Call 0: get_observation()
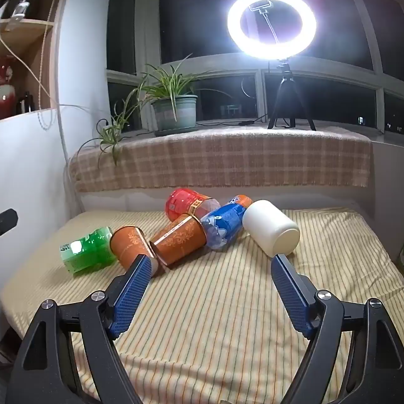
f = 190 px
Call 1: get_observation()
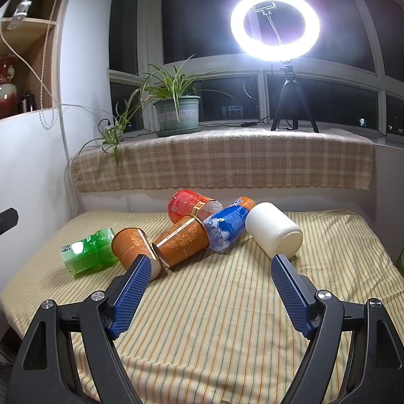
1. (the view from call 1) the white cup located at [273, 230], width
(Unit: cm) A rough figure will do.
The white cup located at [273, 230] is approximately 7 centimeters in width.
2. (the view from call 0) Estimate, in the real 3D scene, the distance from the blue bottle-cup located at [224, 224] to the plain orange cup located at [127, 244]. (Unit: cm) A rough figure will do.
Taking depth into account, the blue bottle-cup located at [224, 224] and the plain orange cup located at [127, 244] are 17 centimeters apart.
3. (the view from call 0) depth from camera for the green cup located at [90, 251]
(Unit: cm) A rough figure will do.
Looking through the camera, the green cup located at [90, 251] is about 30 centimeters away.
